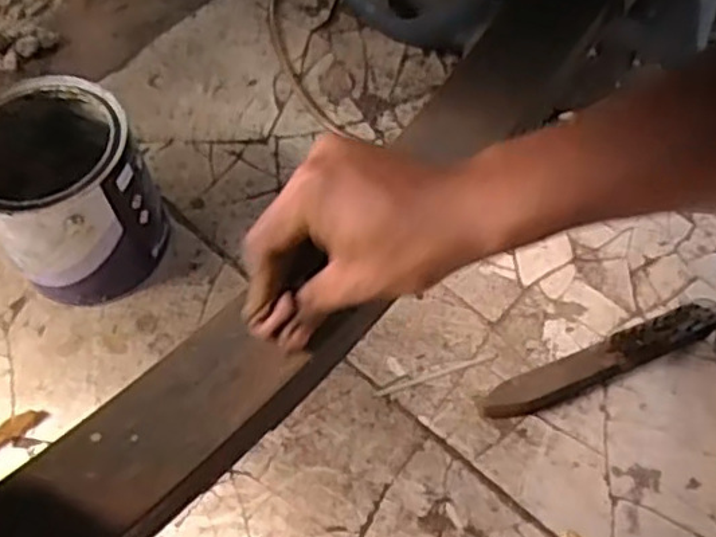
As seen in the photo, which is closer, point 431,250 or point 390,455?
point 431,250

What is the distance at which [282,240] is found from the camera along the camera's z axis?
40.1cm

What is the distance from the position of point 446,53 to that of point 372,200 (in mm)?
588

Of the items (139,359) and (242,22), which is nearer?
(139,359)

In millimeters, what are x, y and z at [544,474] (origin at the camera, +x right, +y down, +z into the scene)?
(157, 173, 658)

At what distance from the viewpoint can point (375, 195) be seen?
381mm

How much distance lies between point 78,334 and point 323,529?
299 mm

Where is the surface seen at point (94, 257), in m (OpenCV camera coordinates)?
(-0.233, -0.010, 0.704)

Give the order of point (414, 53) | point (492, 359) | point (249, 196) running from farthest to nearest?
1. point (414, 53)
2. point (249, 196)
3. point (492, 359)

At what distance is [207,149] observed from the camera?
2.796 feet

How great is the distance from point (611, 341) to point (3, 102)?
0.574 meters

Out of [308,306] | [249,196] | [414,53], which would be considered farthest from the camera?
[414,53]

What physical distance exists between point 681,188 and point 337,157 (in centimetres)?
16.6

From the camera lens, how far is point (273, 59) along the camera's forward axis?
2.970 feet

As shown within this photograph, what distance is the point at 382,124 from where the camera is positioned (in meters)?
0.874

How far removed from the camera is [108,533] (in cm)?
36.2

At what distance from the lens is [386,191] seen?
38.1 centimetres

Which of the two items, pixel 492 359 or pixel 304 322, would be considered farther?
pixel 492 359

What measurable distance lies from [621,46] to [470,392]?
18.36 inches

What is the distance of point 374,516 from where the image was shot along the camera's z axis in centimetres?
65.3

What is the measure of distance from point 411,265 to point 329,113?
52.0 centimetres

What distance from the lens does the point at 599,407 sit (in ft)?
2.232

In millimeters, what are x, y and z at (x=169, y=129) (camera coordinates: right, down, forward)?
(-206, -152, 875)
